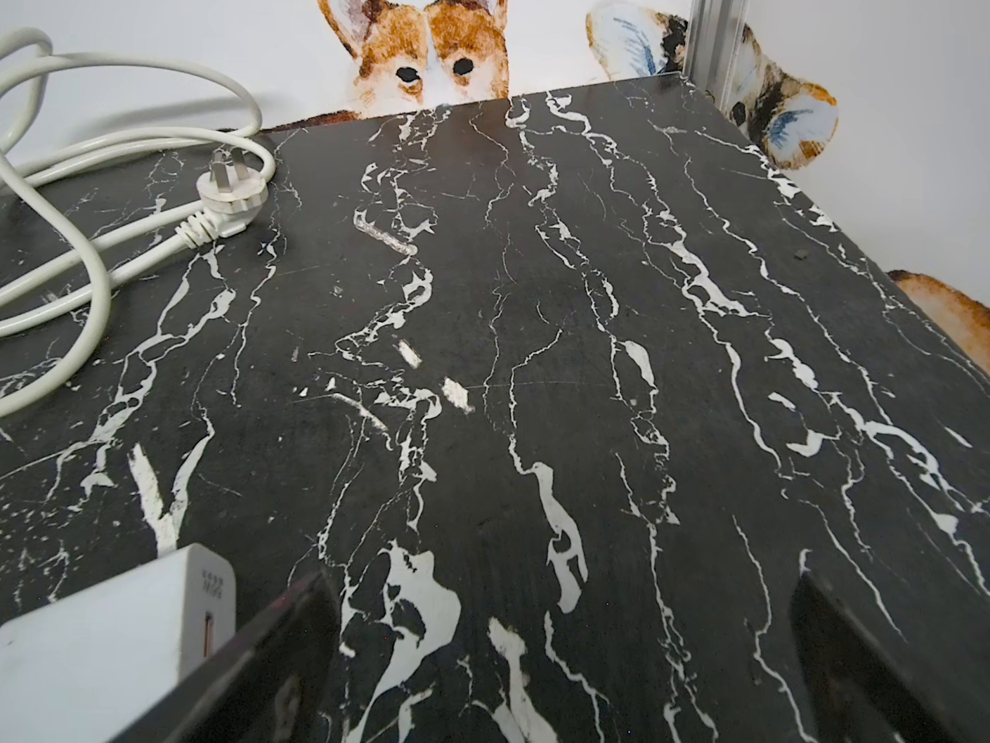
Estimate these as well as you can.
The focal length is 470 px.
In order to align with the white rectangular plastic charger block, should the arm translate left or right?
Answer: left
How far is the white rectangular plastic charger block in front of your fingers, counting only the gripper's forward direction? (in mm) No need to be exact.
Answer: roughly 15 mm
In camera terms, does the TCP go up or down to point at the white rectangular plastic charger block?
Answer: down
